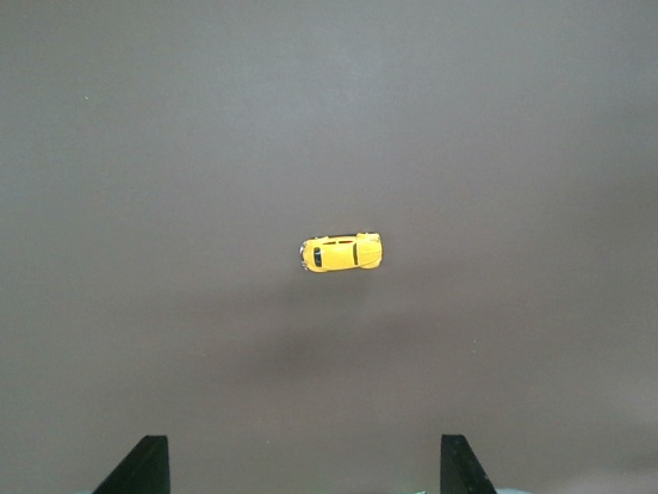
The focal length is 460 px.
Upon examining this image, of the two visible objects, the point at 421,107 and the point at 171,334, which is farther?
the point at 171,334

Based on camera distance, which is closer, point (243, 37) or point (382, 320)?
point (243, 37)

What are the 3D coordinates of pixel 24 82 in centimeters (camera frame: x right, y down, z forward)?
(-38.1, -20.5, 58.9)

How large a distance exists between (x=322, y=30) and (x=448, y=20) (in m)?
0.159

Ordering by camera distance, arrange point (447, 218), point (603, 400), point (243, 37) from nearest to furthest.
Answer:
1. point (243, 37)
2. point (447, 218)
3. point (603, 400)

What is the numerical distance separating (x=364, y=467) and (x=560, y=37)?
66.0 cm

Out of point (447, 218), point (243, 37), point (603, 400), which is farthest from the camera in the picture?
point (603, 400)

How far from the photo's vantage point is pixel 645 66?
1.971 ft

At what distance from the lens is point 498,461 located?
698 millimetres

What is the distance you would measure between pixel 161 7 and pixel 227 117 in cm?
14.9

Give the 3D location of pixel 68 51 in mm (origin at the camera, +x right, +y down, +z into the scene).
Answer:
(-323, -241, 583)

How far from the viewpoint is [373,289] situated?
0.646 metres

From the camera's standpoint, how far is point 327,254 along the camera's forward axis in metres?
0.602

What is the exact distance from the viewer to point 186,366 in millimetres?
659

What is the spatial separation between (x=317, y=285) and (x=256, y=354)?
13.5 centimetres

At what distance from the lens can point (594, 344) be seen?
66.7cm

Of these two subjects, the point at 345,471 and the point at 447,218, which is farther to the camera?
the point at 345,471

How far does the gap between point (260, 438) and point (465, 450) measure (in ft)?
2.009

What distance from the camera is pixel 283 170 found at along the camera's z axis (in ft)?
2.016

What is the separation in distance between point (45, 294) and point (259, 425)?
35.3 cm

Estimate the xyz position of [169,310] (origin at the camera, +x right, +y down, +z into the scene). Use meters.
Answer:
(-0.222, 0.090, 0.644)

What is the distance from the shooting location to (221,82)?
594 millimetres

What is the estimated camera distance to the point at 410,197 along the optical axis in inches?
24.59
